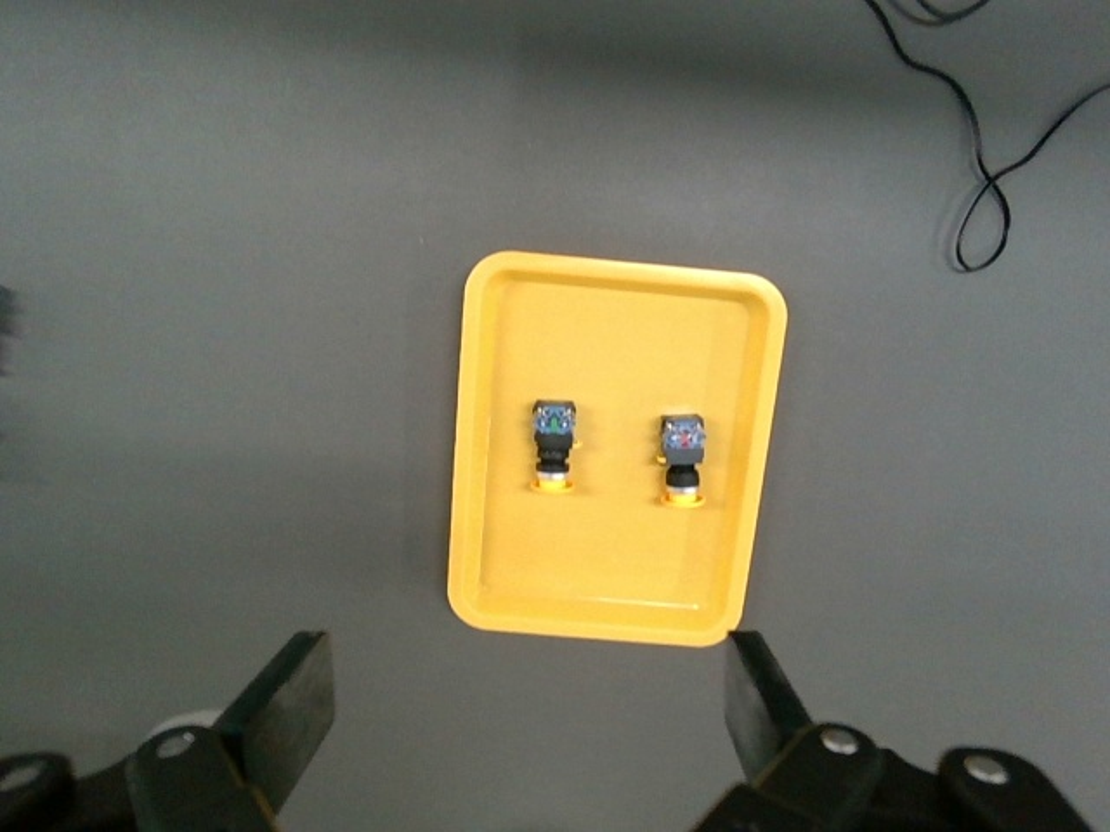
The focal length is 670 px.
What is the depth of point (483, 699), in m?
0.652
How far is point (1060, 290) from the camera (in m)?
0.568
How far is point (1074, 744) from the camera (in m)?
0.653
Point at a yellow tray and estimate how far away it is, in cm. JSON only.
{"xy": [637, 342], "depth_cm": 57.9}
